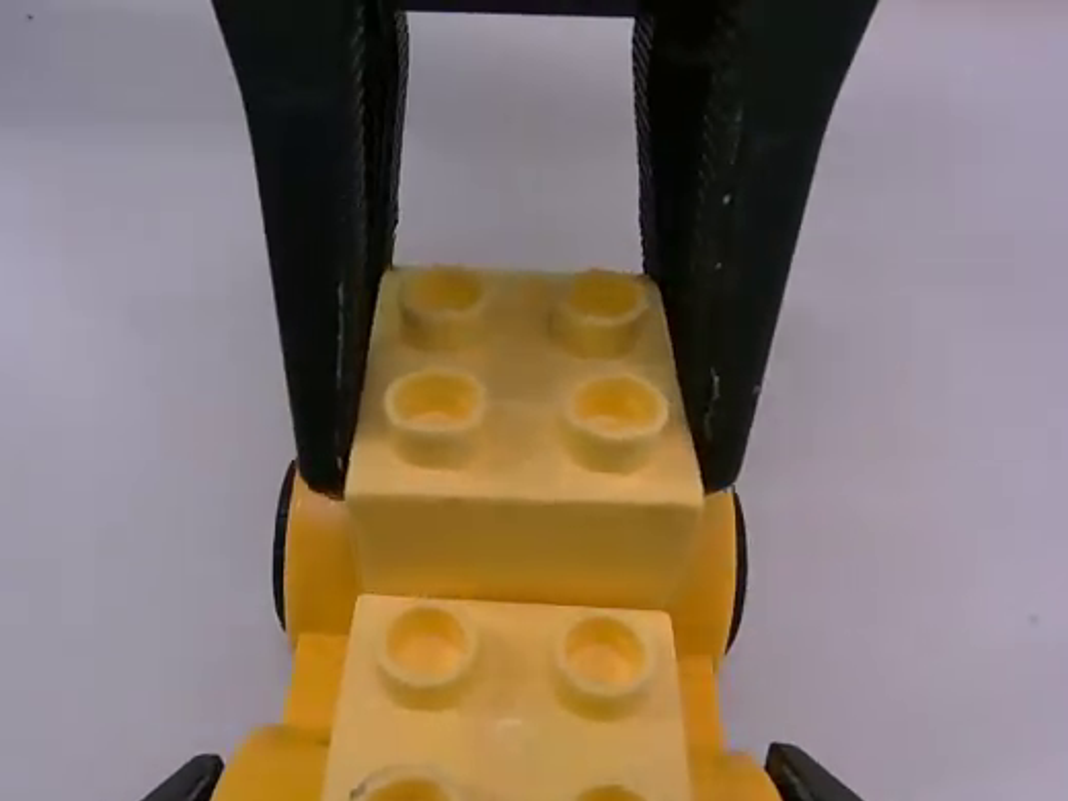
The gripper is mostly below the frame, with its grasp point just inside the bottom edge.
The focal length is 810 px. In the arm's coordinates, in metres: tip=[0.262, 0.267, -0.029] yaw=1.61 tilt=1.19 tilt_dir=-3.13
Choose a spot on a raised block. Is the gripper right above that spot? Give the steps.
Raised block: at (524, 440)
Where the gripper would land: (497, 797)
Offset right in the picture ≈ 0.001 m
Offset up in the picture ≈ 0.019 m
Picture right, in the arm's axes = (cos(yaw), sin(yaw)) = (cos(1.61), sin(1.61)) = (-0.039, 0.999)
Picture up, in the arm's axes = (-sin(yaw), cos(yaw)) = (-0.999, -0.039)
Move = offset right × picture right + offset up × picture up = 0.001 × (-0.039, 0.999) + 0.019 × (-0.999, -0.039) = (-0.019, 0.000) m
New position = tip + move = (0.262, 0.267) + (-0.019, 0.000) = (0.243, 0.267) m
Length of the move = √((-0.019)² + 0.000²) = 0.019 m
Lined up (within 0.02 m)? 0.019 < 0.02, so yes
